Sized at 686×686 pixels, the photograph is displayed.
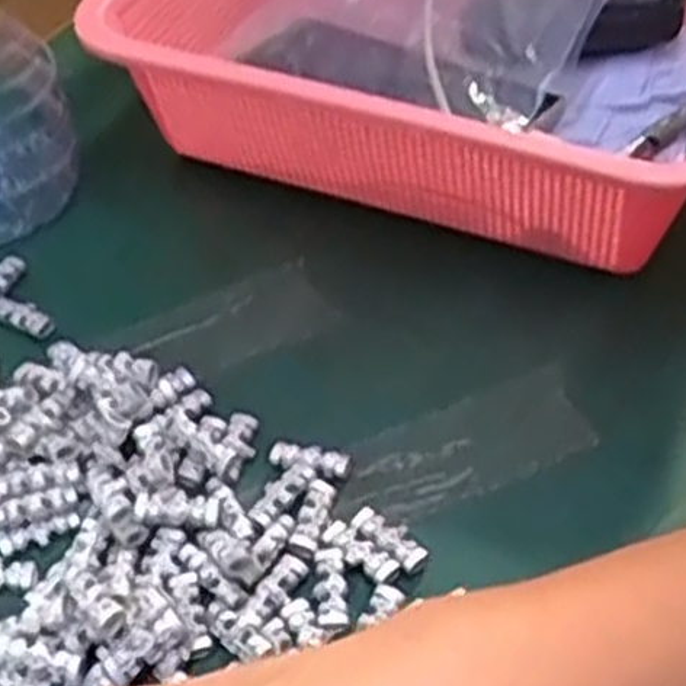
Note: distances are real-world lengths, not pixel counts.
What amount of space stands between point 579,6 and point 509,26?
0.033 m

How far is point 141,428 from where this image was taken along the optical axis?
0.421 meters

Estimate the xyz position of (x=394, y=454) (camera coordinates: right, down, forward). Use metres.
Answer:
(0.020, 0.043, 0.427)

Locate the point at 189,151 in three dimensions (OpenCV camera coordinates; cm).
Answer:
(-7.4, -9.2, 54.0)

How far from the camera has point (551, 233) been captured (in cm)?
47.4

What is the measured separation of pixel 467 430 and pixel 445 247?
0.108m

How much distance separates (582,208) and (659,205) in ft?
0.102

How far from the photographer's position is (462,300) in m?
0.491

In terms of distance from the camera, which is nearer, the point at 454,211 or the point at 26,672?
the point at 26,672

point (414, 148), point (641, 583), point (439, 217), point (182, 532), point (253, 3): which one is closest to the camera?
point (641, 583)

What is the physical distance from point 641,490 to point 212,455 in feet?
0.533

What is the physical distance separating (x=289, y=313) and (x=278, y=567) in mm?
134

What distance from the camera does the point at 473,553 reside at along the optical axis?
0.392 m

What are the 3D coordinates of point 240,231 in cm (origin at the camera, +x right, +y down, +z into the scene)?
(-4.9, -5.3, 52.7)

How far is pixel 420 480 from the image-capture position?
418mm

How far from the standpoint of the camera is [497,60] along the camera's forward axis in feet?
1.723

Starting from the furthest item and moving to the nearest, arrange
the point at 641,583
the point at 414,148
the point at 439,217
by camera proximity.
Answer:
the point at 439,217
the point at 414,148
the point at 641,583

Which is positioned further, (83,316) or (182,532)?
(83,316)

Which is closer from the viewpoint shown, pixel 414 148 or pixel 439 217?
pixel 414 148

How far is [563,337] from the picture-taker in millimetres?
465

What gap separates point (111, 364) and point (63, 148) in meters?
0.155

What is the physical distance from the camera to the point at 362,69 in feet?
1.717

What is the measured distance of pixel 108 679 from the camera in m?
0.358
